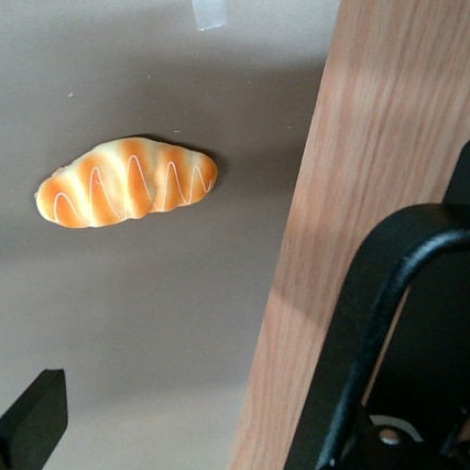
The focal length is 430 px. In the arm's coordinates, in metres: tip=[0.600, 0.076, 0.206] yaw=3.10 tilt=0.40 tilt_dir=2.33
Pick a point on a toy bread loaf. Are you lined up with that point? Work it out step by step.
Toy bread loaf: pixel (126, 182)
Going straight down, the gripper lands at: (134, 196)
Offset right in the image ≈ -0.004 m
Offset up in the image ≈ 0.011 m
Image right, in the arm's axes = (cos(yaw), sin(yaw)) = (cos(3.10), sin(3.10)) = (-0.999, 0.042)
Image up, in the arm's axes = (-sin(yaw), cos(yaw)) = (-0.042, -0.999)
Move = offset right × image right + offset up × image up = -0.004 × (-0.999, 0.042) + 0.011 × (-0.042, -0.999) = (0.004, -0.011) m
Target = tip + move = (0.600, 0.076) + (0.004, -0.011) = (0.604, 0.065) m
Length of the move = √(0.004² + (-0.011)²) = 0.012 m
Lined up (within 0.02 m)? 0.012 < 0.02, so yes
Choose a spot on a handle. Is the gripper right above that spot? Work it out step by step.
Handle: pixel (382, 277)
Going straight down, the gripper lands at: (134, 196)
Offset right in the image ≈ 0.037 m
Offset up in the image ≈ 0.061 m (measured parallel to the ground, though from here the point appears below the landing spot)
Image right, in the arm's axes = (cos(yaw), sin(yaw)) = (cos(3.10), sin(3.10)) = (-0.999, 0.042)
Image up, in the arm's axes = (-sin(yaw), cos(yaw)) = (-0.042, -0.999)
Move = offset right × image right + offset up × image up = 0.037 × (-0.999, 0.042) + 0.061 × (-0.042, -0.999) = (-0.040, -0.059) m
Target = tip + move = (0.600, 0.076) + (-0.040, -0.059) = (0.560, 0.017) m
Length of the move = √((-0.040)² + (-0.059)²) = 0.071 m
Lined up (within 0.02 m)? 0.071 ≥ 0.02, so no
